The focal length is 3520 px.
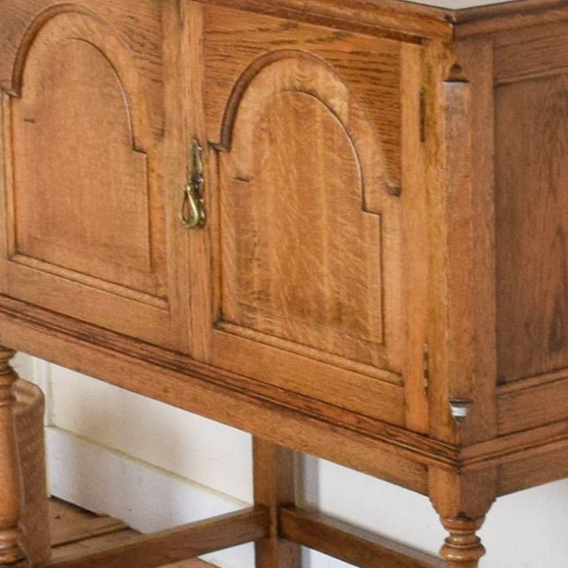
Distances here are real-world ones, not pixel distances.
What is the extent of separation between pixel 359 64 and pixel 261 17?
0.81ft

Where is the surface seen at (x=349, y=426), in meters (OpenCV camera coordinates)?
(0.08, 0.17, 4.23)

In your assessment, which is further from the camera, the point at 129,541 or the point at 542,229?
the point at 129,541

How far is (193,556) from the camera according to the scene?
5.82 meters

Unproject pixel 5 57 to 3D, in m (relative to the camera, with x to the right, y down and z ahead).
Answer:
(-0.39, -0.32, 4.93)

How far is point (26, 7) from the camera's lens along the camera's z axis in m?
4.86

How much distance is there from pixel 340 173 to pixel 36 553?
2004mm

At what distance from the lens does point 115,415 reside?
6655mm

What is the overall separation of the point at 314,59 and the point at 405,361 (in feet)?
1.21

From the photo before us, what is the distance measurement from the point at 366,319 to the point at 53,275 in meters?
0.92

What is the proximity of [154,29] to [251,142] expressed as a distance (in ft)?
0.86

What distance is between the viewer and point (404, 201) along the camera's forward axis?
3.99 meters

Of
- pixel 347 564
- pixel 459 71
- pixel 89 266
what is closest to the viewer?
pixel 459 71

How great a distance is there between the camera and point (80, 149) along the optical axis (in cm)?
479

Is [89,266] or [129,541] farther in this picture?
[129,541]

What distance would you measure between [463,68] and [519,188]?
0.21 metres

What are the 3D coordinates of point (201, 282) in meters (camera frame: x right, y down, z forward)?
(-0.11, 0.00, 4.52)

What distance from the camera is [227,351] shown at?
14.8 ft

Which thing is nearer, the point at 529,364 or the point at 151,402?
the point at 529,364

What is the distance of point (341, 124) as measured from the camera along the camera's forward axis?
4095mm

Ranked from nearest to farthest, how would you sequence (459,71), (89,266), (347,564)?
(459,71) → (89,266) → (347,564)

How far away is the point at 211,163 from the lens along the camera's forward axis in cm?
442

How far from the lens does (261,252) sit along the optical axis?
4.35 metres
